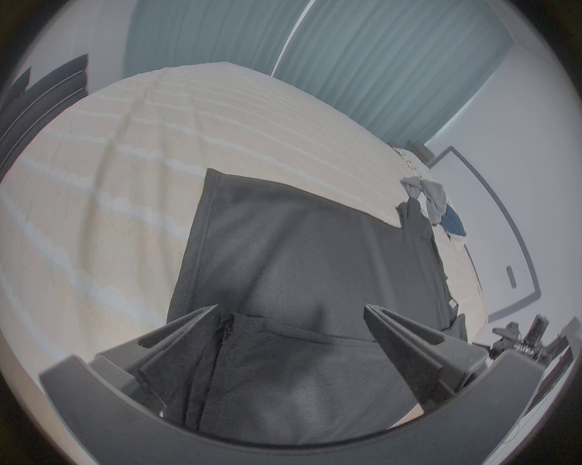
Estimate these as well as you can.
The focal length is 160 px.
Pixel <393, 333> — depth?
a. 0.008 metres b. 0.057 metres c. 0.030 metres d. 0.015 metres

b. 0.057 metres

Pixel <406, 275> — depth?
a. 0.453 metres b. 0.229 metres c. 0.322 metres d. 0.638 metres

b. 0.229 metres

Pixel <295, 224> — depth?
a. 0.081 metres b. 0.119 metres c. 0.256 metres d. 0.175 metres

d. 0.175 metres

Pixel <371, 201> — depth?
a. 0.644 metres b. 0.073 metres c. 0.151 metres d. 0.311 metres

d. 0.311 metres

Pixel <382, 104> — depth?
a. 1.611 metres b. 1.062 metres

b. 1.062 metres

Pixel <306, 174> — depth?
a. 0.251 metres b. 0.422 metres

a. 0.251 metres

